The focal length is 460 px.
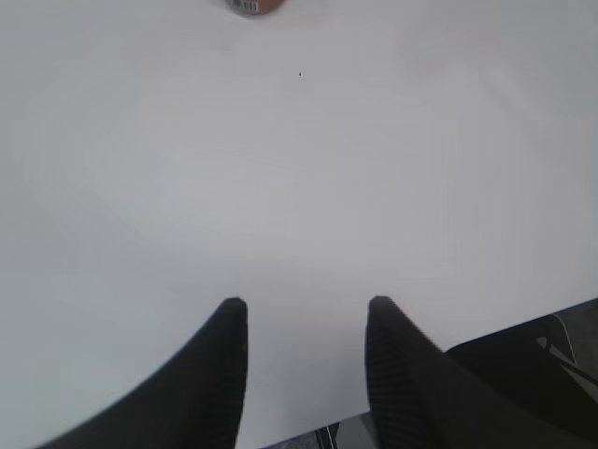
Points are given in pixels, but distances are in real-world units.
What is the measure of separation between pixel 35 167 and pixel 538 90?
0.38 m

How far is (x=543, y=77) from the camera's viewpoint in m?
0.35

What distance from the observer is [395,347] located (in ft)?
0.30

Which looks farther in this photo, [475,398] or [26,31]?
[26,31]

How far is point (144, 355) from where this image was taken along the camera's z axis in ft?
1.06

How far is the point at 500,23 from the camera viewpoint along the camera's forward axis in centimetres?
35.5

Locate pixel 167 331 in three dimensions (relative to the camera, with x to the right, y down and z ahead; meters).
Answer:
(-0.093, 0.086, 0.326)

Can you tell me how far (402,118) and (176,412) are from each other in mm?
309

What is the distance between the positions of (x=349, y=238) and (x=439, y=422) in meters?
0.27

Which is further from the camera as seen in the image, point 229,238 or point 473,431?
point 229,238

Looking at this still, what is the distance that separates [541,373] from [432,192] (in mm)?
522

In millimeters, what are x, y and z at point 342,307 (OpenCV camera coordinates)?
(31, 71, 333)

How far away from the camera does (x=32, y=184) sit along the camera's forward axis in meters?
0.33

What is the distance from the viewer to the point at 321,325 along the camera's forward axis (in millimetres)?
331

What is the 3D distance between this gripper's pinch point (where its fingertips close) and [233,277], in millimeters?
217

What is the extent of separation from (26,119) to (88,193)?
0.07m

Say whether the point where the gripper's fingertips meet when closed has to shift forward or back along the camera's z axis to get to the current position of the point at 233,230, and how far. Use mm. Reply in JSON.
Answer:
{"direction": "forward", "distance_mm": 214}

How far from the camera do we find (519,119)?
35.0 cm

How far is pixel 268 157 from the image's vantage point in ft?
1.11

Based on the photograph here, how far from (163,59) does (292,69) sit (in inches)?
3.79

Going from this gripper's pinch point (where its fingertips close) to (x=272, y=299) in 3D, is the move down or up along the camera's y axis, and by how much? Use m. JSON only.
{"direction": "down", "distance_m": 0.033}

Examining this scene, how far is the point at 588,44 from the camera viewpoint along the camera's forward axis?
0.36 meters

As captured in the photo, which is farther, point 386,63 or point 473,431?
point 386,63

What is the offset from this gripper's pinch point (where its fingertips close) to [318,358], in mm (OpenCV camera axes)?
(11, 75, 208)

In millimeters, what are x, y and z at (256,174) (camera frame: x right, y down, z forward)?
(-32, -26, 339)
